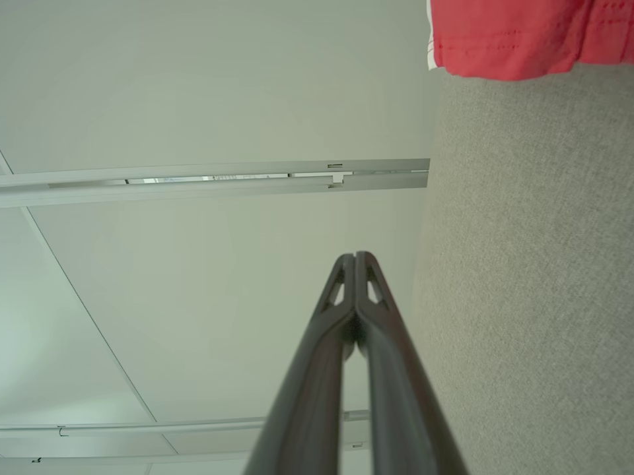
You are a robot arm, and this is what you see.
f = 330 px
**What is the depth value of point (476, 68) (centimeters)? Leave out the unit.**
13.8

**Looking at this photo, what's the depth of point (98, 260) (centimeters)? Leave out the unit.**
70.5

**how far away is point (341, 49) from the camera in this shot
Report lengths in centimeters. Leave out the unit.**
48.4

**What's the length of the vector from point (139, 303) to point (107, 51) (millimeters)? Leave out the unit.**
517

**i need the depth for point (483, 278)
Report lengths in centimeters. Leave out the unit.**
27.0

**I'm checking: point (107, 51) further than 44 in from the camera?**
No.

